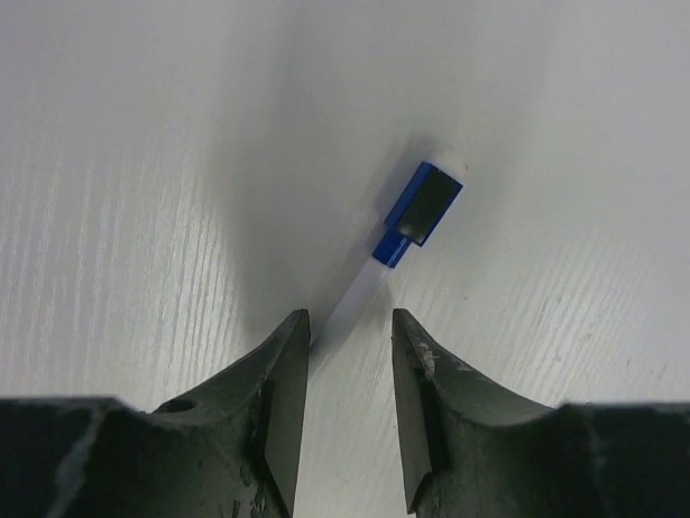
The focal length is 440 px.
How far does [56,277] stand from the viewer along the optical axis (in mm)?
134

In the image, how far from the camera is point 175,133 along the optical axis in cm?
12.7

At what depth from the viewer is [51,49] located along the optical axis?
0.118 m

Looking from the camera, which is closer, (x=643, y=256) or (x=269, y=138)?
(x=269, y=138)

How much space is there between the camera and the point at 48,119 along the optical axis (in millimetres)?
122

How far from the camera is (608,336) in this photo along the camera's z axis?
0.168m

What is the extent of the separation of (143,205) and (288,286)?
0.051 metres

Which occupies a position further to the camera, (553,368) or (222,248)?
(553,368)

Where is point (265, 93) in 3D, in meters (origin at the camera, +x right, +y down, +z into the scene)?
(-0.023, -0.048, 0.128)

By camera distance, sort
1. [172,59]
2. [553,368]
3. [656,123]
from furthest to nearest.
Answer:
[553,368] → [656,123] → [172,59]

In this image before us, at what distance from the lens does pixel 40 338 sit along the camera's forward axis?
138 millimetres

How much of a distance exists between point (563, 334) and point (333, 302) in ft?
0.297

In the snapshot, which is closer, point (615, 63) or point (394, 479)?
point (615, 63)

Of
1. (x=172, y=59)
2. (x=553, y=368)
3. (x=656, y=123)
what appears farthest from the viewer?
(x=553, y=368)

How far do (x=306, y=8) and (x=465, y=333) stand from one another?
118 mm

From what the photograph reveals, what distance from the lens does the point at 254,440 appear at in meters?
0.064

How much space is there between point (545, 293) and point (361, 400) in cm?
7.9

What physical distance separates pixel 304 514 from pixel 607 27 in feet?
0.668

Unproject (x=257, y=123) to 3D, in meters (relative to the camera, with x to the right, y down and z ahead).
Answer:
(-0.026, -0.040, 0.130)

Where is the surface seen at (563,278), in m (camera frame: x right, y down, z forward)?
(0.081, 0.007, 0.158)

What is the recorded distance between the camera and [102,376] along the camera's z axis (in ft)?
0.474

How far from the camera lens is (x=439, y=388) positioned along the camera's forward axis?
0.081m

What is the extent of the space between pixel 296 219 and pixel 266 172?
1.7 cm
